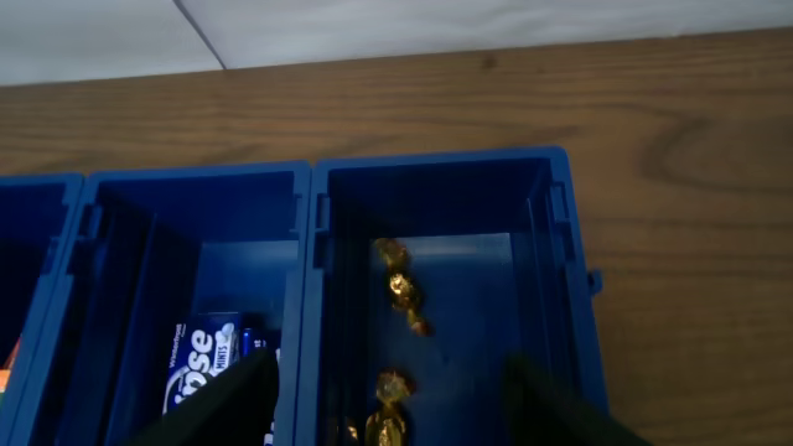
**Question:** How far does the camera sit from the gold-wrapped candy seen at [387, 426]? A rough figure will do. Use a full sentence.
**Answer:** Seen from the camera, the gold-wrapped candy seen at [387, 426] lies at a depth of 19 centimetres.

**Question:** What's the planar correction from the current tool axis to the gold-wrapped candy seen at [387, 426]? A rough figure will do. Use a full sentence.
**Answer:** To face the gold-wrapped candy seen at [387, 426] head-on, the hand should translate 0 centimetres to the left and 10 centimetres down.

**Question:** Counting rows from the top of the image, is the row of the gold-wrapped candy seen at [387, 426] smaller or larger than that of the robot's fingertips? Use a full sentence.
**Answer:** The row number is larger for the gold-wrapped candy seen at [387, 426].

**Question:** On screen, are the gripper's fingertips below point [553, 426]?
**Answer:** No.

